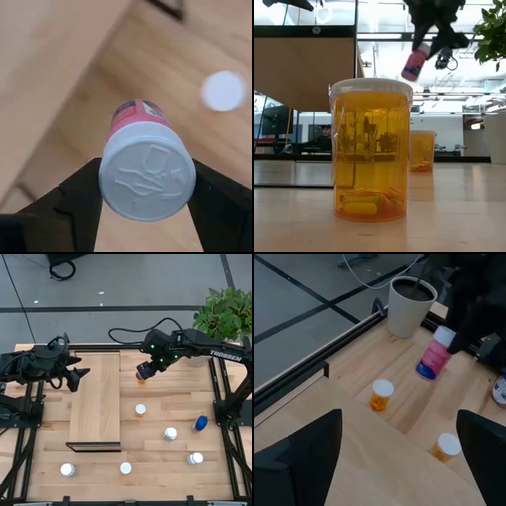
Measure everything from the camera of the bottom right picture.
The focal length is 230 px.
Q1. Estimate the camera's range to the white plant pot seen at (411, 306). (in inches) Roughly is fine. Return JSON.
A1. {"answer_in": 24}

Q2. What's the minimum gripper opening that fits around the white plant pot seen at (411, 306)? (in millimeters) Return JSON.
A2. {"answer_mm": 119}

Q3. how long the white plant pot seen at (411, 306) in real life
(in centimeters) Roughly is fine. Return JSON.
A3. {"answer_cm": 17}

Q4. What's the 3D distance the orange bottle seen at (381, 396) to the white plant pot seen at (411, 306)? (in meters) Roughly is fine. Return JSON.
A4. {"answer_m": 0.28}

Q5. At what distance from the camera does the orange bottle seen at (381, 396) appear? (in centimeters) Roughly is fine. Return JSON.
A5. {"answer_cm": 47}

